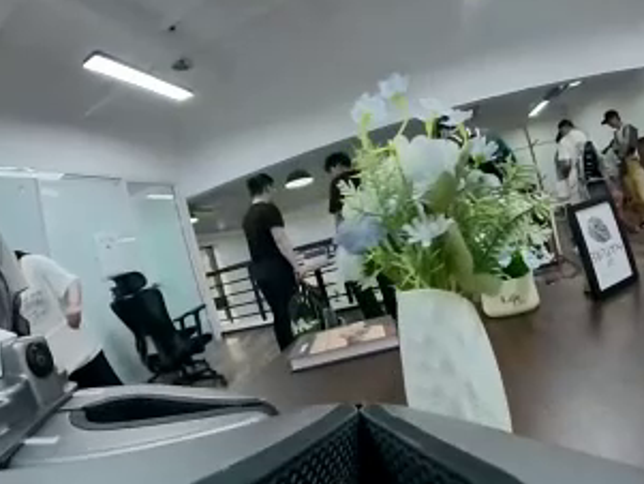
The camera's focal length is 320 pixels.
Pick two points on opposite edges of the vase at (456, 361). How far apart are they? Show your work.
True span ~ 6.3 cm
Opposite edges: (403, 367), (495, 357)
Span in the image = sqrt((495 - 403)**2 + (367 - 357)**2) = 93 px
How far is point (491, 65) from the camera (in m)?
3.423
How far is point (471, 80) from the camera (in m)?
3.488
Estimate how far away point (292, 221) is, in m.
5.110
